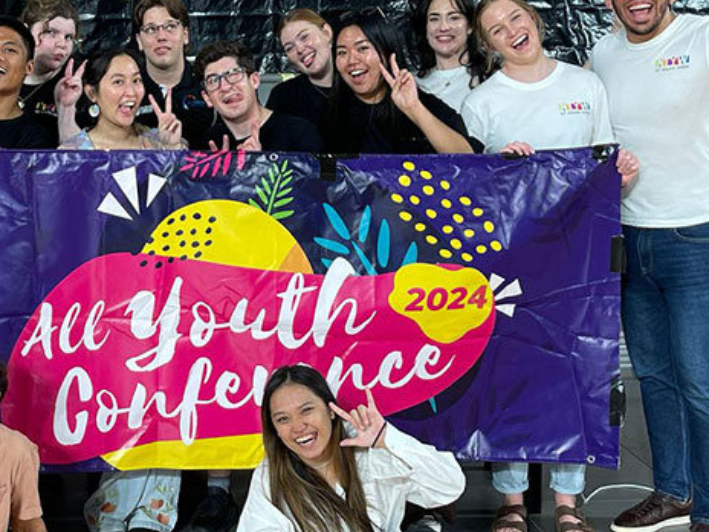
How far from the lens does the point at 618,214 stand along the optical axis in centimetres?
422

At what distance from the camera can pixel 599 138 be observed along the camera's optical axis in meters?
4.20

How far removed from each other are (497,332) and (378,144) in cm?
77

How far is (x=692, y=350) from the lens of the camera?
4178mm

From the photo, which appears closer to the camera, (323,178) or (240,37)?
(323,178)

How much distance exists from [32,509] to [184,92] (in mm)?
2546

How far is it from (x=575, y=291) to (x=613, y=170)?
0.42 meters

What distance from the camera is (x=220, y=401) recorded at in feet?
13.4

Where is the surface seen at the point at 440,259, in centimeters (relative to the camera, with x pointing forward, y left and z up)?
(422, -28, 2)

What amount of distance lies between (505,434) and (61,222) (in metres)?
1.65

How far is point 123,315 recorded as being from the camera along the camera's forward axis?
13.2 feet

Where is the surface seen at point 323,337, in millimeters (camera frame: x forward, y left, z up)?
(4141, 110, -235)

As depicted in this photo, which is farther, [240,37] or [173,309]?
[240,37]

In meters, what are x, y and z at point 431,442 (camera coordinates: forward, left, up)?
(4.27, -0.25, -0.59)

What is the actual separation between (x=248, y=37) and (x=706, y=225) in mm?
5486

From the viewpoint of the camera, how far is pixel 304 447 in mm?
3339

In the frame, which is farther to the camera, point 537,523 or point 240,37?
point 240,37

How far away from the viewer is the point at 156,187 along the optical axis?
4.02m

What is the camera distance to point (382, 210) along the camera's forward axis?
4.18m

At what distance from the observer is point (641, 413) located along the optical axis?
5820 millimetres

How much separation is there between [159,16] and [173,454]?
1640mm
